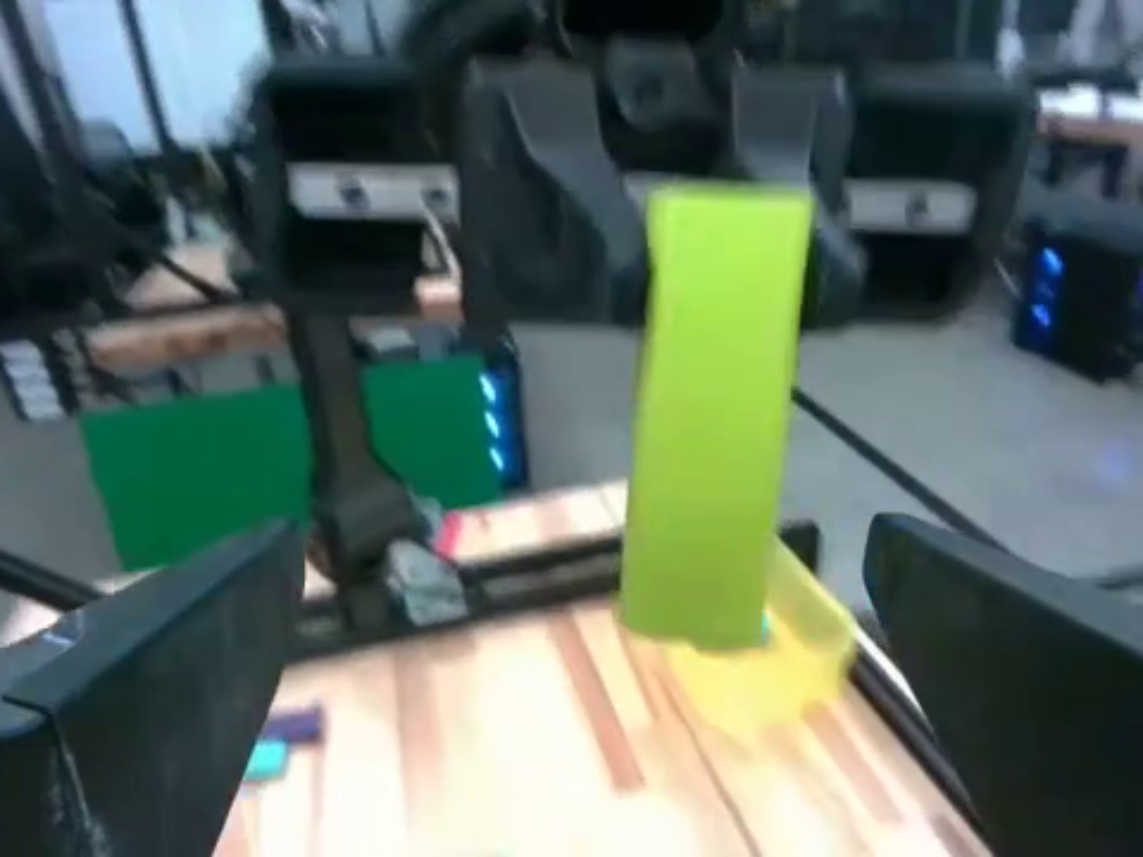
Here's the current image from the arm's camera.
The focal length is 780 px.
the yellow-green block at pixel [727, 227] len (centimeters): 7.4
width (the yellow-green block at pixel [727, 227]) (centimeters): 2.4
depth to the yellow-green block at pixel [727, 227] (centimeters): 11.5
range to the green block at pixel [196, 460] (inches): 62.5
